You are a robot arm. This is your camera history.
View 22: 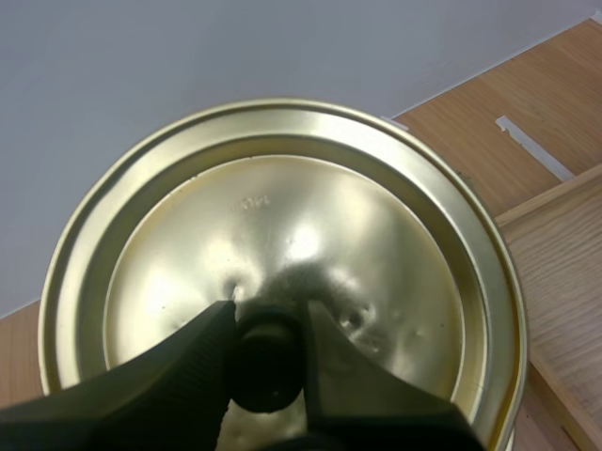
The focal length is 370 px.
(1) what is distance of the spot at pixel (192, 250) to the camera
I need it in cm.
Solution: 13.9 centimetres
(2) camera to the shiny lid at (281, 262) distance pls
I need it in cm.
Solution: 13.7 centimetres
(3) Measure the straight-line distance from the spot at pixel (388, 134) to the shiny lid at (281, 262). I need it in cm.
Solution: 6.0 centimetres
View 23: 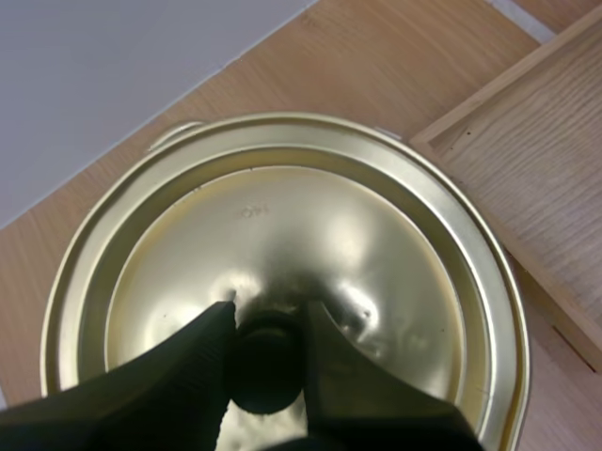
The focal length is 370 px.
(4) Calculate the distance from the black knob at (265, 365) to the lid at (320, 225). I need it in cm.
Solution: 5.4 centimetres
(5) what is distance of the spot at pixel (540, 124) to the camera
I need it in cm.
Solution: 22.4 centimetres
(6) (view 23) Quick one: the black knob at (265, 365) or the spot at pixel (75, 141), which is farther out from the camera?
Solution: the spot at pixel (75, 141)
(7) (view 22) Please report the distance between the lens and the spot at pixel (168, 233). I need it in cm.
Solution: 13.9 centimetres
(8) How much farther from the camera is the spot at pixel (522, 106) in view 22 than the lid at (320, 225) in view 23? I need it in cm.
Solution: 20.6 centimetres
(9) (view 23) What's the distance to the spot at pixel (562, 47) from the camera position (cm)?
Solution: 22.2 centimetres
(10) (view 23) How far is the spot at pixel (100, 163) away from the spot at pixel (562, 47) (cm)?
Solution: 33.0 centimetres
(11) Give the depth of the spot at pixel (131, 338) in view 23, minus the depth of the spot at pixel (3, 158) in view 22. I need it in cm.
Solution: -9.4 centimetres
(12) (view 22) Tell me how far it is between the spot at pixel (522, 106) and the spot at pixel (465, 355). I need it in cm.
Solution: 30.4 centimetres
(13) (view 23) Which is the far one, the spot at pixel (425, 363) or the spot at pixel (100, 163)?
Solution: the spot at pixel (100, 163)
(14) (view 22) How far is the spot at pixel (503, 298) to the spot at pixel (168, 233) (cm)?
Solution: 12.4 centimetres
